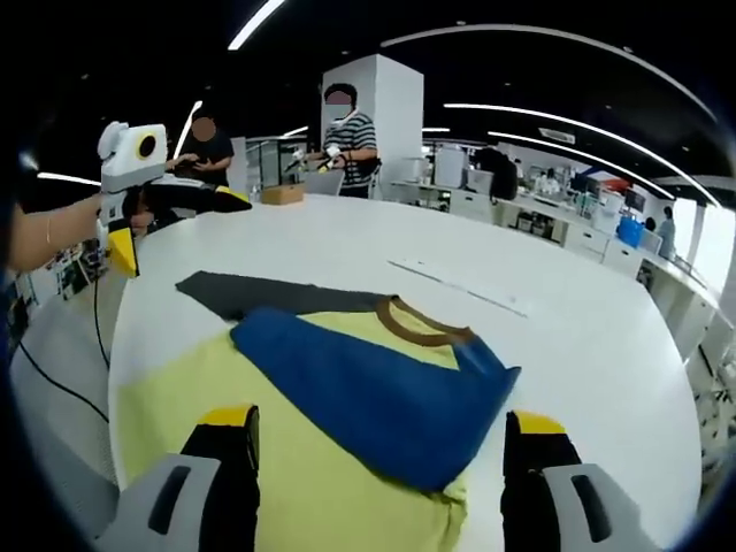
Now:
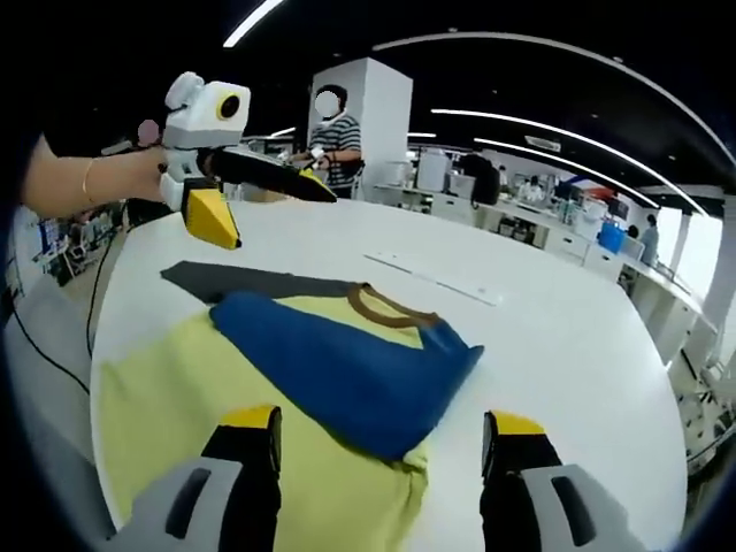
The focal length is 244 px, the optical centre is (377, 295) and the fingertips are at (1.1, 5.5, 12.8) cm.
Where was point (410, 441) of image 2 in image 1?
[450, 472]
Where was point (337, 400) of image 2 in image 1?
[373, 432]
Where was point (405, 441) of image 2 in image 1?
[444, 472]
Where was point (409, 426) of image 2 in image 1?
[448, 456]
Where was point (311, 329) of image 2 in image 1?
[338, 350]
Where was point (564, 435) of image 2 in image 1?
[590, 444]
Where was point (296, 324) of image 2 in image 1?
[322, 345]
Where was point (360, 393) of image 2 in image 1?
[397, 424]
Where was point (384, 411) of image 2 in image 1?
[423, 443]
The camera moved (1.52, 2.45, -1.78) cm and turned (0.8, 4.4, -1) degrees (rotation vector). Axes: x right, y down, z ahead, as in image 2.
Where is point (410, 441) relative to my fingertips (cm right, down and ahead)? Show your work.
In image 1: (450, 472)
Lens distortion: too large to triangulate
Depth ≈ 15.7 cm
Right of the camera ≈ 2.4 cm
Down from the camera ≈ 10.8 cm
Offset = (right, down, depth) - fingertips = (2.4, 10.8, 15.7) - (1.1, 5.5, 12.8) = (1.3, 5.3, 2.9) cm
Between the fingers? no
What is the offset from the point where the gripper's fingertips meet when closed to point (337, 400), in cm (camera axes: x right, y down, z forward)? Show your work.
In image 1: (373, 432)
Lens distortion: too large to triangulate
Depth ≈ 19.3 cm
Right of the camera ≈ -3.5 cm
Down from the camera ≈ 9.0 cm
Offset = (right, down, depth) - fingertips = (-3.5, 9.0, 19.3) - (1.1, 5.5, 12.8) = (-4.6, 3.5, 6.5) cm
Between the fingers? no
